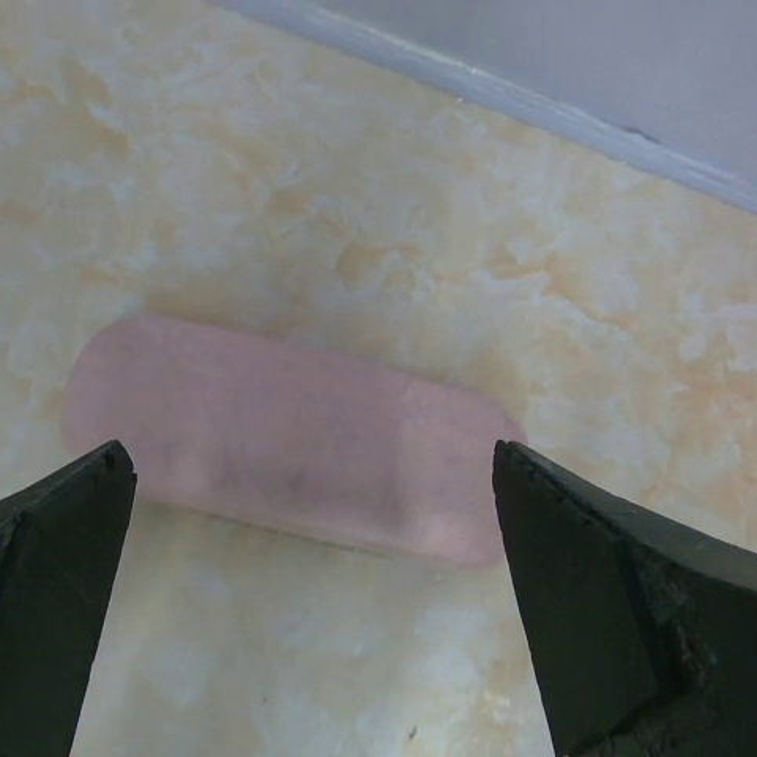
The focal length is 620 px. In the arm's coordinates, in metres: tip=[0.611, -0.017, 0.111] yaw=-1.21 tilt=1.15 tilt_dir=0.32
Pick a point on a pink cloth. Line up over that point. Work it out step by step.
Pink cloth: pixel (330, 448)
Where the gripper would land: (300, 487)
Error right in the image ≈ 0.011 m
Error up in the image ≈ 0.013 m
Image right, in the arm's axes = (cos(yaw), sin(yaw)) = (cos(-1.21), sin(-1.21)) = (0.353, -0.936)
Image up, in the arm's axes = (-sin(yaw), cos(yaw)) = (0.936, 0.353)
Move = error right * image right + error up * image up = 0.011 * (0.353, -0.936) + 0.013 * (0.936, 0.353) = (0.016, -0.006) m
New position = tip + move = (0.611, -0.017) + (0.016, -0.006) = (0.627, -0.023) m
Length of the move = sqrt(0.016^2 + (-0.006)^2) = 0.017 m
Already lined up (within 0.02 m)? 0.017 < 0.02, so yes
